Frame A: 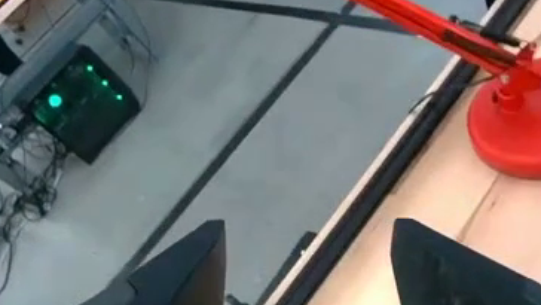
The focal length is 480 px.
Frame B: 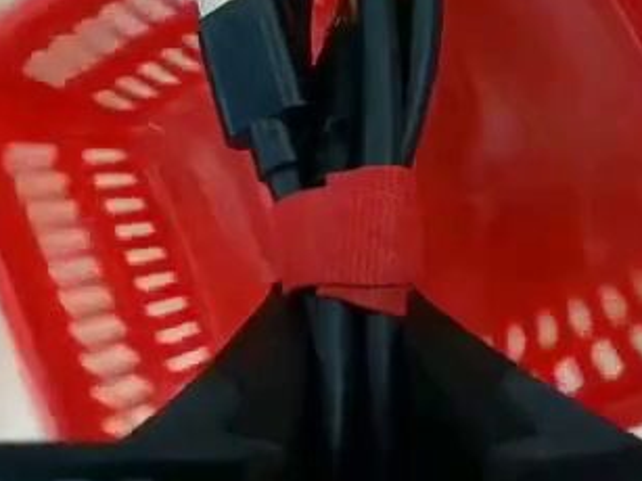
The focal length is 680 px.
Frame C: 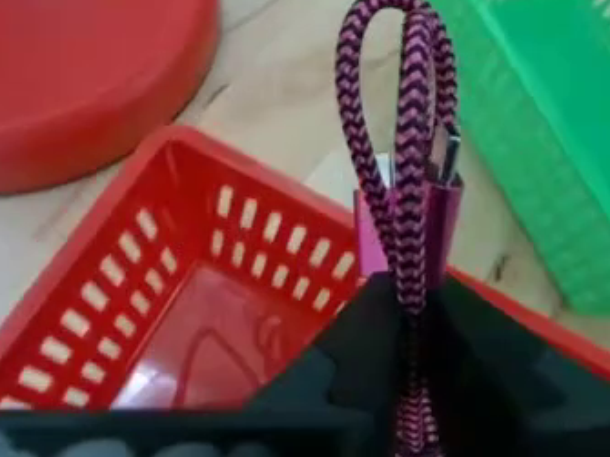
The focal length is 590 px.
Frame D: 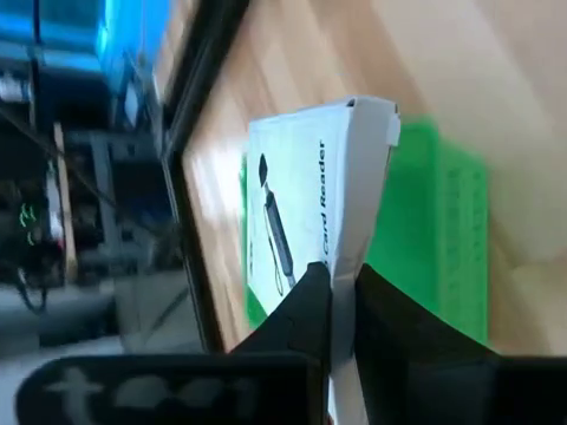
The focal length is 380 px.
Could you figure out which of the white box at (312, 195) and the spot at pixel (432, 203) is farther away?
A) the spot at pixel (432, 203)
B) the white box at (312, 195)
A
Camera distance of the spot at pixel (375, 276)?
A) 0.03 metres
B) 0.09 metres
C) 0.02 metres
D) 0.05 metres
B
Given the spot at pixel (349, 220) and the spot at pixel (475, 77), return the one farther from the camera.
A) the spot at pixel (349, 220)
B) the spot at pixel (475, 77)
B
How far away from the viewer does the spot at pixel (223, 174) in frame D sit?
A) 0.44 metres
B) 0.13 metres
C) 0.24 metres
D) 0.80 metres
A
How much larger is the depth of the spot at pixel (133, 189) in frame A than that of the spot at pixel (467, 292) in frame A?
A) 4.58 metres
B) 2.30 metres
B
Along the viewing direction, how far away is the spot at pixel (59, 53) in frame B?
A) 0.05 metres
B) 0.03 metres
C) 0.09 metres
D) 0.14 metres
D
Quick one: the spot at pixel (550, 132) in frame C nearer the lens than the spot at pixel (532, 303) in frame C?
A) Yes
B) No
A
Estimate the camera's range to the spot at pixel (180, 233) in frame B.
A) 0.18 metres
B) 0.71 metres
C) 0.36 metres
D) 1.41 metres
A
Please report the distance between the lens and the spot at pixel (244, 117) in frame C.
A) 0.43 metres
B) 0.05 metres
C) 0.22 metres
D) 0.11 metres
C
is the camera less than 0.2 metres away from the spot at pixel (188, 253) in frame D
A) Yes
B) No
B
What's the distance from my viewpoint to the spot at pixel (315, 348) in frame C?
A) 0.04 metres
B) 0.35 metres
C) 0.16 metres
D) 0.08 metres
D
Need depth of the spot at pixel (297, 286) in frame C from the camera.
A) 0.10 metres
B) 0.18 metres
B
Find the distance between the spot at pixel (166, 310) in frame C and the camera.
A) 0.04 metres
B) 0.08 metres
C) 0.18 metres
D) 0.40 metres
C
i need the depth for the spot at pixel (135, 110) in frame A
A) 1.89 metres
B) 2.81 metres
B
